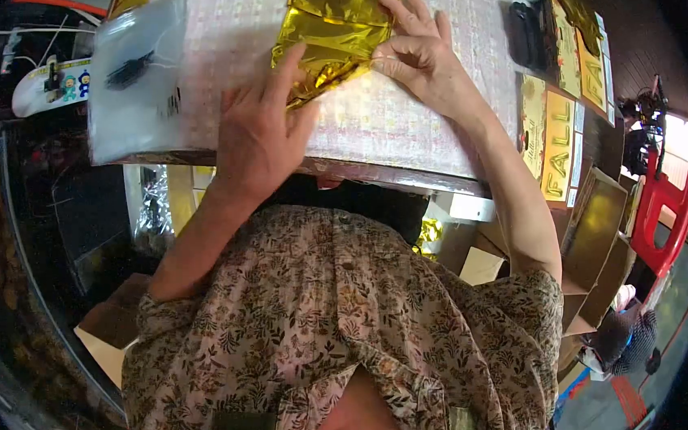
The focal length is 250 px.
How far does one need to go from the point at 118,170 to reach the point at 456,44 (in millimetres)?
1348

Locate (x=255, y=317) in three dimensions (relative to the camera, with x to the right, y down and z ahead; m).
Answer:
(-0.082, 0.097, 0.211)

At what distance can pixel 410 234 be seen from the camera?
56.0cm

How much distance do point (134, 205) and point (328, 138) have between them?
1.19 m

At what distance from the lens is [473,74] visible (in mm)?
262

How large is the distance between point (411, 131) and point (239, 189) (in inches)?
8.23

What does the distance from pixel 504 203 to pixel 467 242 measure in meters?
0.80

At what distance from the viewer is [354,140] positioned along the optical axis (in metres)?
0.29

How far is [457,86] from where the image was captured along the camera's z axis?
21.1 centimetres

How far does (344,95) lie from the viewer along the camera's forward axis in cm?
27.9

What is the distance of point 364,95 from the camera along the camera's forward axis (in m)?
0.28

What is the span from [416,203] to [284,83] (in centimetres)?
41.8

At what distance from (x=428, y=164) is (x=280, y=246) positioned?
210 mm

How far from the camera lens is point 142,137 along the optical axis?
0.26 m

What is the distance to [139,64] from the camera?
22.5cm

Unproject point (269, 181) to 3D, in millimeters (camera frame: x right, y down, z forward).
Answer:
(-70, -32, 227)

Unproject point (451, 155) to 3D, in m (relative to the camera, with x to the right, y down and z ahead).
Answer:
(0.140, -0.075, 0.296)

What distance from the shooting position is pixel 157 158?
0.28m
